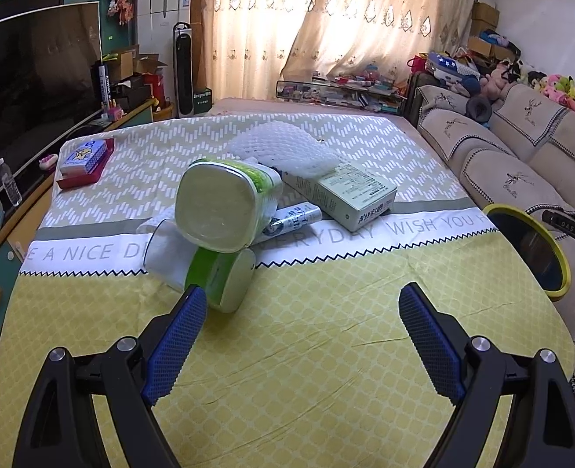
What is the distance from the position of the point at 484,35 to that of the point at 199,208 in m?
3.065

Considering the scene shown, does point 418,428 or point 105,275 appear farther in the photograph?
point 105,275

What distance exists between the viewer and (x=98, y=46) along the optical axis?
117.7 cm

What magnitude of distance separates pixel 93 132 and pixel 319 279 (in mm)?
1708

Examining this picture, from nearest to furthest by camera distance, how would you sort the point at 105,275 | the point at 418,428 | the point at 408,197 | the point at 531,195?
the point at 418,428, the point at 105,275, the point at 408,197, the point at 531,195

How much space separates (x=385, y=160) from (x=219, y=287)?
13.33 inches

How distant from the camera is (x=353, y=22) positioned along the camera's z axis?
80.15 inches

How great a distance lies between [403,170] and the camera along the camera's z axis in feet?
1.255

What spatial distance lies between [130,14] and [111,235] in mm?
2438

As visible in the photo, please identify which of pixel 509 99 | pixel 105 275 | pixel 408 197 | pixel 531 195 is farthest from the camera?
pixel 509 99

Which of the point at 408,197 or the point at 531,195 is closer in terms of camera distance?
the point at 408,197

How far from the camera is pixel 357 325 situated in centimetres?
19.7

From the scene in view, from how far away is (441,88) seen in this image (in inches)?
69.20

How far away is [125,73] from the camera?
1456 millimetres

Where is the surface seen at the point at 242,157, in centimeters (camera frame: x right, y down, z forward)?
(-5.4, -9.0, 30.8)

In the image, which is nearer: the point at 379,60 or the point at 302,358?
the point at 302,358

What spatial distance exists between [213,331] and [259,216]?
0.313 ft

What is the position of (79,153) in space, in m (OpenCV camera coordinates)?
(-0.318, -0.115, 0.306)

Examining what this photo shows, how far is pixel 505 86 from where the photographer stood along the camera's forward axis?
148.9cm

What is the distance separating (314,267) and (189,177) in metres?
0.136

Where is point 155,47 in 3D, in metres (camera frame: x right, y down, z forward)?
(-1.186, -1.600, 1.750)

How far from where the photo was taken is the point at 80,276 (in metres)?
0.201

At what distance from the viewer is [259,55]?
7.608ft
